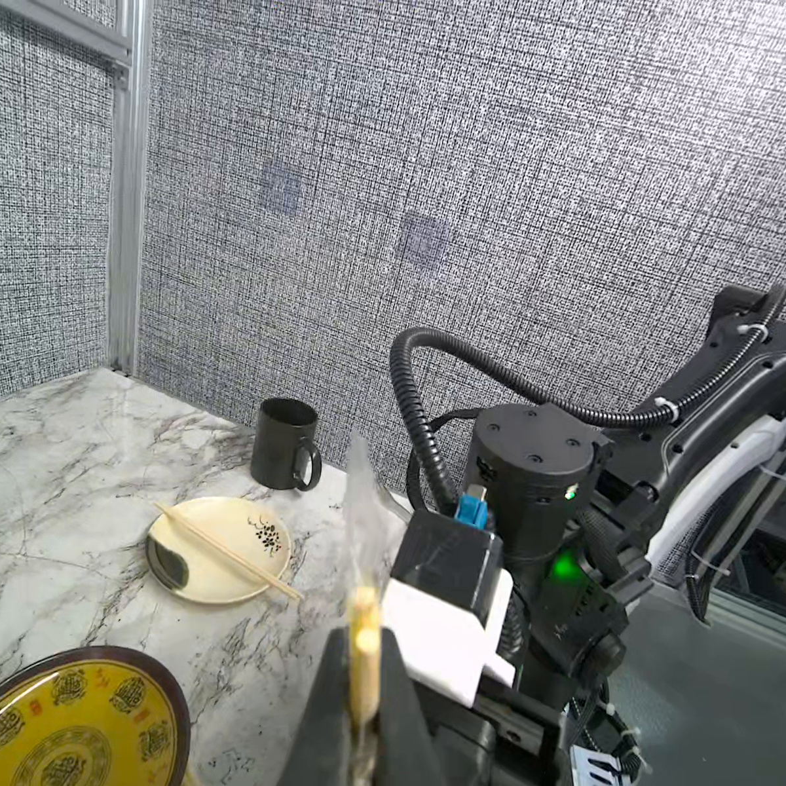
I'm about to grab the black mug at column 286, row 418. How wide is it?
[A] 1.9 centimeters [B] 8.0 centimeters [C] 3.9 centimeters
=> [B]
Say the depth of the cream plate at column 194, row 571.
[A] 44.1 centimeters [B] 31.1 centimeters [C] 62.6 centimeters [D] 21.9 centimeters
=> [A]
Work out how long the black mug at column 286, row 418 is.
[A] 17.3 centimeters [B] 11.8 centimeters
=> [B]
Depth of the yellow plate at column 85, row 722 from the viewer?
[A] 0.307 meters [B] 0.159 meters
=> [A]
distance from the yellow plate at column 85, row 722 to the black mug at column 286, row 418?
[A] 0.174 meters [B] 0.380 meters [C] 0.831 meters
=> [B]
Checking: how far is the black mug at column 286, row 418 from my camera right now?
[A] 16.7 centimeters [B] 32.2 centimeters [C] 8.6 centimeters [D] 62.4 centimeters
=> [D]
